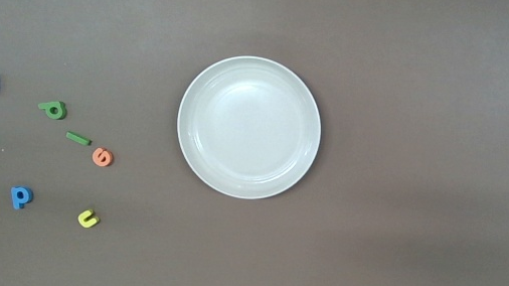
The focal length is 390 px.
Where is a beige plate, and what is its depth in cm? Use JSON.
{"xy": [248, 127], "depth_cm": 55.9}
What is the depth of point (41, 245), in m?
0.603
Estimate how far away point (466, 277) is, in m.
0.616
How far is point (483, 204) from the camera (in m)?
0.593
